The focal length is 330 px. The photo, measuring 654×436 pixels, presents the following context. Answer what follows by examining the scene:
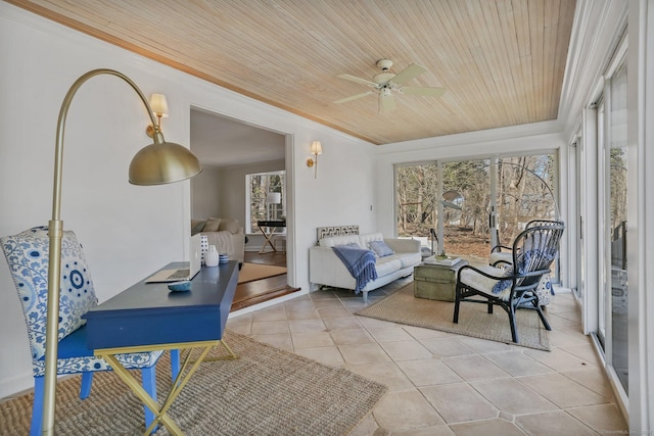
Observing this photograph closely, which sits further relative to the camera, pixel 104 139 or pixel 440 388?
pixel 104 139

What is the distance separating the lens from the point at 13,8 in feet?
7.00

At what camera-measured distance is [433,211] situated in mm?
6156

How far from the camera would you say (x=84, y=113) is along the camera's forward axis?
2479 mm

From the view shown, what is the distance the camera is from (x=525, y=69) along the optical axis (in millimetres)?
3209

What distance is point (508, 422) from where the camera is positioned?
5.93 ft

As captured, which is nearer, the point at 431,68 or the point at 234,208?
the point at 431,68

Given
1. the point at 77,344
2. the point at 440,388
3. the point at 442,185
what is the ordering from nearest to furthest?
the point at 77,344 < the point at 440,388 < the point at 442,185

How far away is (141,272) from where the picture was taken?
2811 mm

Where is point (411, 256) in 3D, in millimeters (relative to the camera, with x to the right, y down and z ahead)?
(1345, 620, 5250)

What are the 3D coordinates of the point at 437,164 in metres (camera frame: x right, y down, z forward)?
(2.04, -0.98, 6.05)

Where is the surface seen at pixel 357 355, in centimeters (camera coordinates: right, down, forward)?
(24, 112, 267)

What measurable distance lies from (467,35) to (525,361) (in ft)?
8.37

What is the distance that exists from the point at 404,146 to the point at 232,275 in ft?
16.5

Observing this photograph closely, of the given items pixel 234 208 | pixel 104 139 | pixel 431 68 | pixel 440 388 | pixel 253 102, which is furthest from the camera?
pixel 234 208

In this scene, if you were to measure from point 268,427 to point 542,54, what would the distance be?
3.57 metres

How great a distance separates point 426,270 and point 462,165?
8.30 ft

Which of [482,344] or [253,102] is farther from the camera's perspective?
[253,102]

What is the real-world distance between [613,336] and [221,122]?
5.01 meters

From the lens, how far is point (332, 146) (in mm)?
5371

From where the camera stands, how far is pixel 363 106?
4.21 meters

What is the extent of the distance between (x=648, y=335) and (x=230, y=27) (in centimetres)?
293

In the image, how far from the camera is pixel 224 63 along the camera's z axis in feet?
9.77
